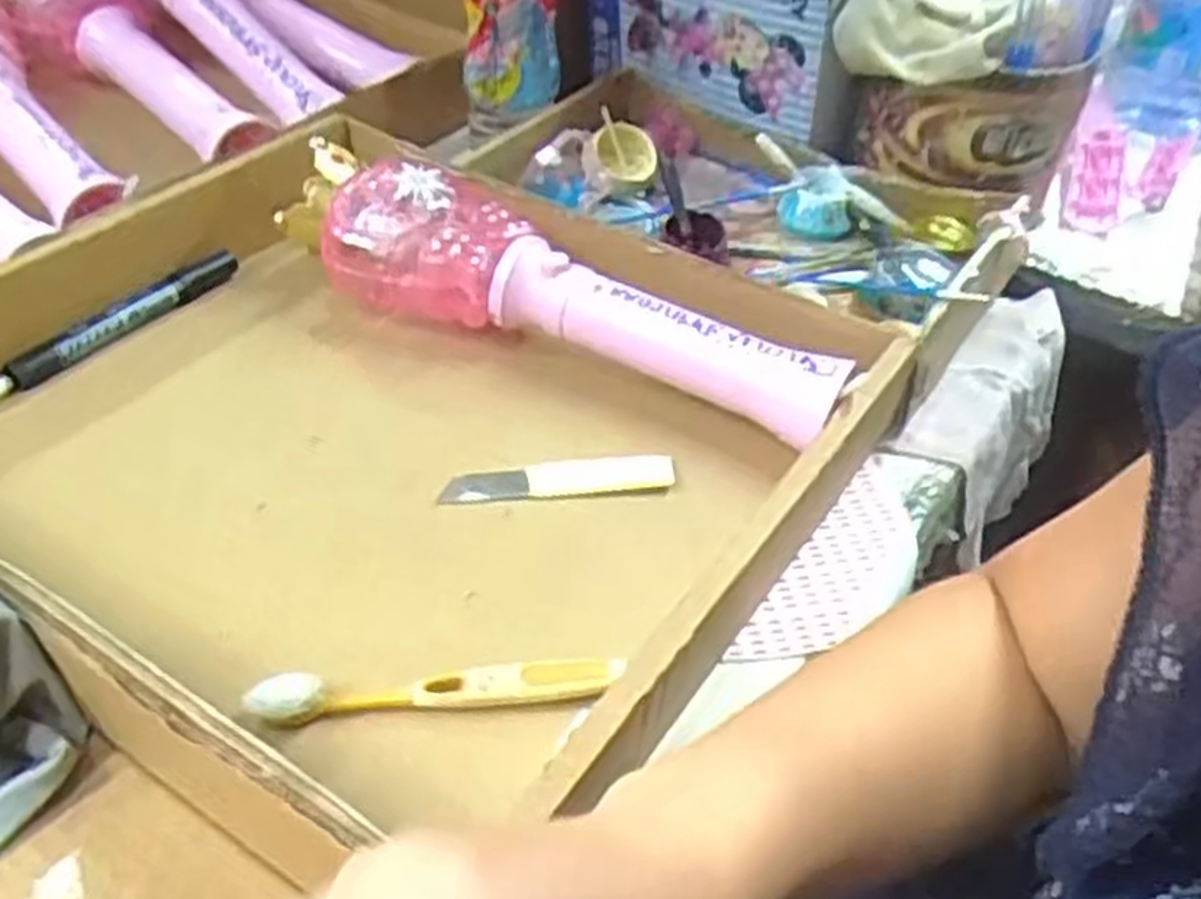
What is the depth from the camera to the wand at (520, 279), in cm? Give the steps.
Edges: (305, 188), (819, 432)
Real span parallel to the image plane ≈ 29.5 cm
Apparent span = sqrt((819 - 305)^2 + (432 - 188)^2) = 569 px
Focal length ≈ 1070 px
Depth = focal length * real span / apparent span = 1070 * 29.5 / 569 = 55.5 cm
